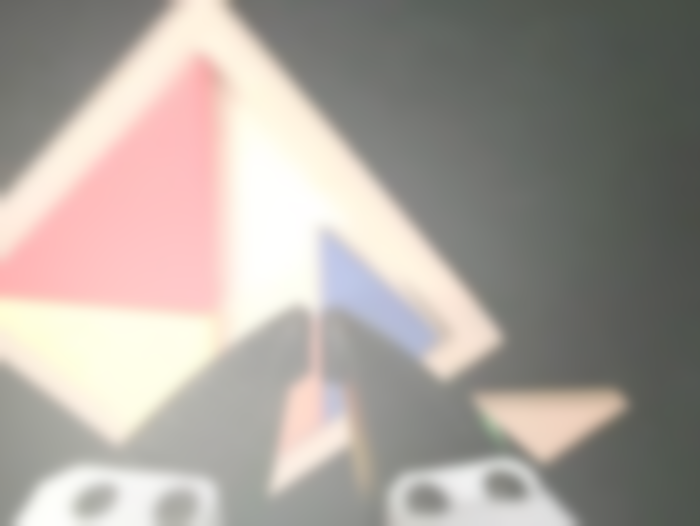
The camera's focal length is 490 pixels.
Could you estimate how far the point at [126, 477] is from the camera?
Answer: 7.6 cm
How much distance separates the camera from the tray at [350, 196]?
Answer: 13.7 cm
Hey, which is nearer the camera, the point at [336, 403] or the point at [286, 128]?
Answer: The point at [286, 128]
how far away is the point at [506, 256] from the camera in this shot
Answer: 14.5 cm
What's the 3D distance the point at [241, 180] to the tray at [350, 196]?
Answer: 3.0 cm
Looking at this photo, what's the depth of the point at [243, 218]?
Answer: 13.9 cm
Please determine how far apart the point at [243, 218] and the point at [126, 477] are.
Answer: 7.8 cm
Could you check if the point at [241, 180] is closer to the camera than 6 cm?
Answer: No
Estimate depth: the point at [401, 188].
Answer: 13.7 cm
